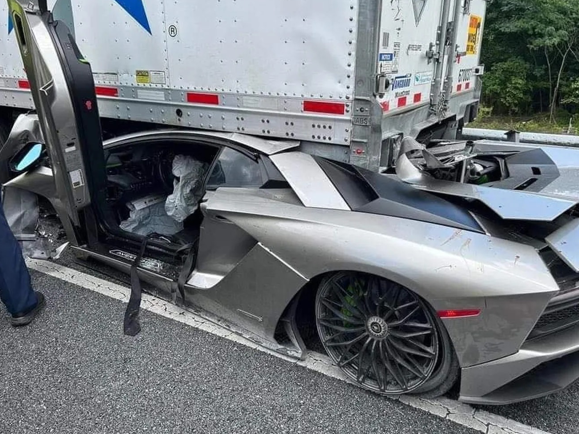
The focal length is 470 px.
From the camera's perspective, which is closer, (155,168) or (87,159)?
(87,159)

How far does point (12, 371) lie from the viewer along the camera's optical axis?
2724 millimetres

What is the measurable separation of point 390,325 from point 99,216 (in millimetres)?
2403

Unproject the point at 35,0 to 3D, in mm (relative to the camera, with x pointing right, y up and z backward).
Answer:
(-1542, 1315, -2898)

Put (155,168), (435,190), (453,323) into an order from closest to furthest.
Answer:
(453,323), (435,190), (155,168)

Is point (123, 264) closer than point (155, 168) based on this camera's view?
Yes

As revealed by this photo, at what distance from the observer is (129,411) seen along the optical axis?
2396 millimetres

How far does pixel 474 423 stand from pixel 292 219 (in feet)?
4.38

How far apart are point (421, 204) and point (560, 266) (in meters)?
0.68

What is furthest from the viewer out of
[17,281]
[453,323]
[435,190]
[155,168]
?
[155,168]

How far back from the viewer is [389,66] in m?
2.89

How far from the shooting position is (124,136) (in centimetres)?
355

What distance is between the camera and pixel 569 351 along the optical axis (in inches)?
78.4

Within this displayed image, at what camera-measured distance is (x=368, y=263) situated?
216 centimetres

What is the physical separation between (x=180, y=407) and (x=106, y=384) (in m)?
0.48

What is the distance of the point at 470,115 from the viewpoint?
16.8ft

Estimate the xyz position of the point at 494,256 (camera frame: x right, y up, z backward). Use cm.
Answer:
(88, -17, -199)

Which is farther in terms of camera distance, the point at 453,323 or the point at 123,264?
the point at 123,264

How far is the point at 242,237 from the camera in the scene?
2.69m

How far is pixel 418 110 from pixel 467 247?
75.2 inches

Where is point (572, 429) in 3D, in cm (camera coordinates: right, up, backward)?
(135, -101, -220)

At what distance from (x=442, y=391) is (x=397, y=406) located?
0.79ft

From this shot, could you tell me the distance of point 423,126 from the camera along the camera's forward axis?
12.3 ft
